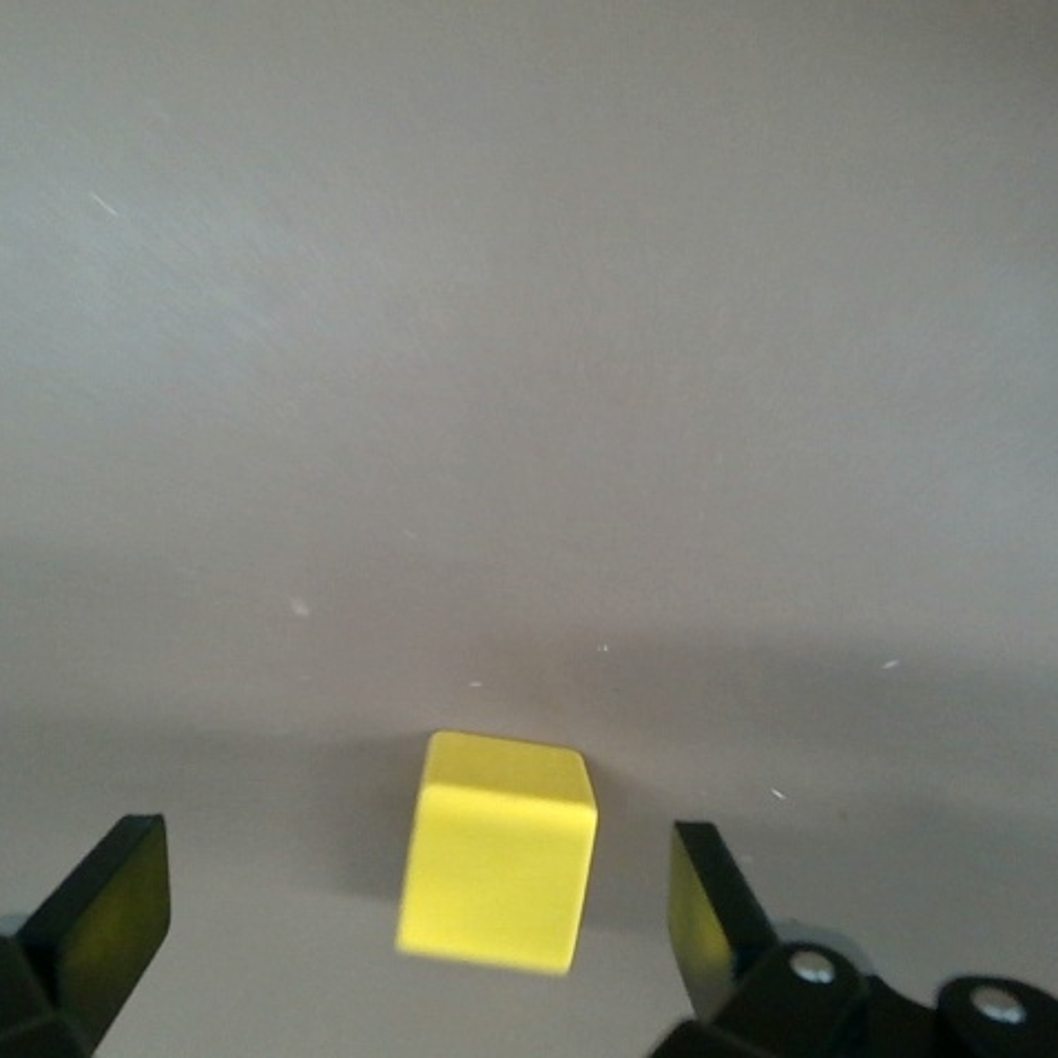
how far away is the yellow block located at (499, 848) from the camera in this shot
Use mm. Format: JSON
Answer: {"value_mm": 238}
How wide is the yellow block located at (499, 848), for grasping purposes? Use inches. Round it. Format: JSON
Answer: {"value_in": 2}
